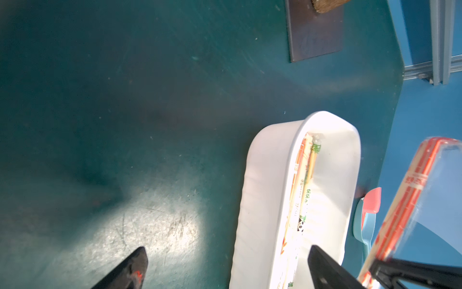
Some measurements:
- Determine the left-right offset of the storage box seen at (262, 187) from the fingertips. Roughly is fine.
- 3 cm to the right.
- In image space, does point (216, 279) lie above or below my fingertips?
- Below.
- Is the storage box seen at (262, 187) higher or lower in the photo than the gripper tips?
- Higher.
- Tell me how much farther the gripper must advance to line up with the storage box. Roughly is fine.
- 5 cm.
